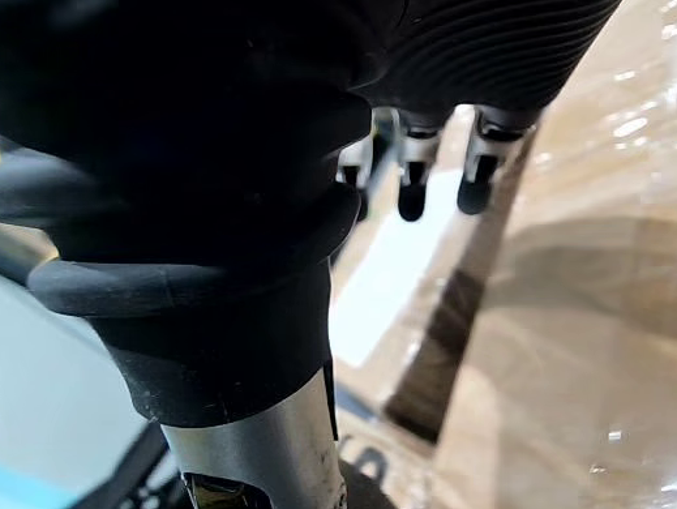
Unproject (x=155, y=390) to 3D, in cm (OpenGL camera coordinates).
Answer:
(-2.8, -2.1, -6.2)

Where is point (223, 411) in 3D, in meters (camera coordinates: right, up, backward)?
(-0.018, -0.025, -0.064)

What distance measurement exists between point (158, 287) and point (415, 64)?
0.191 feet

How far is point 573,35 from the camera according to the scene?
64mm

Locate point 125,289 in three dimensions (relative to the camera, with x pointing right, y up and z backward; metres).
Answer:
(-0.027, -0.005, -0.053)

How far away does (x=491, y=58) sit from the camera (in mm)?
70

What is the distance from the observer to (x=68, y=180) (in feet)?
0.157

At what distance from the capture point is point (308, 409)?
0.070m

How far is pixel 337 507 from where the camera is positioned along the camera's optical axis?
0.276ft

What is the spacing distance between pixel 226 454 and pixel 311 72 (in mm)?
62

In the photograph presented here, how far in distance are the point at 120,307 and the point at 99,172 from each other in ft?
0.059

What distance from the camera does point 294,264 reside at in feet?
0.182

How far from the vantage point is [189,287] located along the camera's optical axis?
0.171 feet

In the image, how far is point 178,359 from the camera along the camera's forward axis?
60mm

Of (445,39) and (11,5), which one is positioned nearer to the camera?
(11,5)

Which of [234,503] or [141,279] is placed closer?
[141,279]

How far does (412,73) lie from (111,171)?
0.056m

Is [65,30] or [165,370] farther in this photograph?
[165,370]

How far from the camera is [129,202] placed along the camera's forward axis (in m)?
0.049
